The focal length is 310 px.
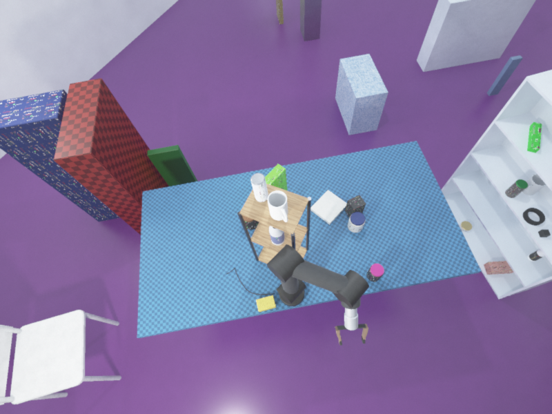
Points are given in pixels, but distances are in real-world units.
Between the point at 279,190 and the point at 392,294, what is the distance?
156.9 centimetres

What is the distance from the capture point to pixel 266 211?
1.228 metres

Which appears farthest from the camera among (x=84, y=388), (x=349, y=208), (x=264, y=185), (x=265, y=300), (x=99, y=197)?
(x=84, y=388)

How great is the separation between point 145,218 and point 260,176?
1.082 metres

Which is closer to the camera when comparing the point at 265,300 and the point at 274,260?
the point at 274,260

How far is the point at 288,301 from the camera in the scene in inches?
58.99

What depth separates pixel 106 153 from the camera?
178.2cm

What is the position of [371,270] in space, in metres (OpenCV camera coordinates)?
(0.474, 0.313, 1.556)

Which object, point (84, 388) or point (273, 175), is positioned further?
point (84, 388)

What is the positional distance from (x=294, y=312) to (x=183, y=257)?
3.330ft

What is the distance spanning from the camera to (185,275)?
67.94 inches

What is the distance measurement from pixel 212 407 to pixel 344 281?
1.536 metres

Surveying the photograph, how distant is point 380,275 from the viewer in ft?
5.057

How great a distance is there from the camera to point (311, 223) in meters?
1.818

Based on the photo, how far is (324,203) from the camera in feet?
6.052

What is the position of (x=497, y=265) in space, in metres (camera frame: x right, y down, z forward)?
(1.635, 0.436, 2.320)

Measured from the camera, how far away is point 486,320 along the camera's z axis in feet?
7.314

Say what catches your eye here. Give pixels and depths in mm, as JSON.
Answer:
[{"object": "bottle", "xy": [277, 236], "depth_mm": 1364}, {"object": "box", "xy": [355, 205], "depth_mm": 1705}, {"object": "can", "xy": [259, 187], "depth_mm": 1148}, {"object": "mug", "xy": [277, 201], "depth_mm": 1214}]
